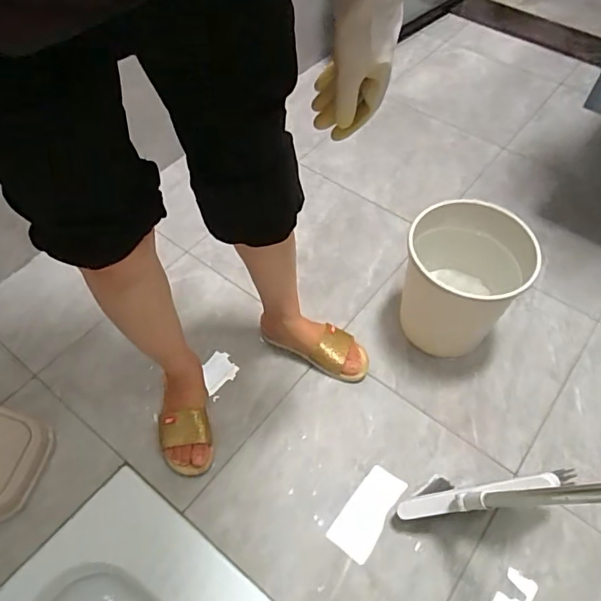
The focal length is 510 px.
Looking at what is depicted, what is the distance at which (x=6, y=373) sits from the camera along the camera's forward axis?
3.210 ft

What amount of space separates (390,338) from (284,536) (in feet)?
1.46

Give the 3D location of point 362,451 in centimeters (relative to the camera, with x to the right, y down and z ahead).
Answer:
(11.1, 27.1, 90.6)

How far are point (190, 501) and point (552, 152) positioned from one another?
1.31 meters

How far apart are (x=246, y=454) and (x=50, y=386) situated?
412 millimetres

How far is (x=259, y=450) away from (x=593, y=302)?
2.592 feet

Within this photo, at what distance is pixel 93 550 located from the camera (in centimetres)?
81.5

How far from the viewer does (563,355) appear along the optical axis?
3.394 ft

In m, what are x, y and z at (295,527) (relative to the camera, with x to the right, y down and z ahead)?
(-0.008, 0.374, 0.832)

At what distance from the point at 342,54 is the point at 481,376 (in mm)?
743

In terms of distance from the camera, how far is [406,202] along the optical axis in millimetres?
1307

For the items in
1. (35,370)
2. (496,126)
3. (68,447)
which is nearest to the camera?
(68,447)

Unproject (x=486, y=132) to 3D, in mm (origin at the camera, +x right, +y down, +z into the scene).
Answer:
(554, -502, 1508)

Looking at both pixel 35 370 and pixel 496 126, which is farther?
pixel 496 126

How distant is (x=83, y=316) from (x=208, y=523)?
0.52 m

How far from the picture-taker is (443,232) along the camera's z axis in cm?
104.7

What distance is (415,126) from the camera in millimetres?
1534

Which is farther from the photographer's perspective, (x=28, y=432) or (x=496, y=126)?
(x=496, y=126)

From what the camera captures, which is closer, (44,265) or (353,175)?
(44,265)

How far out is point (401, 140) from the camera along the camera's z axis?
4.784 feet

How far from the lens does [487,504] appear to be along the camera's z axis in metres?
0.67

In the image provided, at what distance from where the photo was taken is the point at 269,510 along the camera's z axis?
844mm

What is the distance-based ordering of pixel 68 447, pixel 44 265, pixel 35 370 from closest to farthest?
pixel 68 447 → pixel 35 370 → pixel 44 265
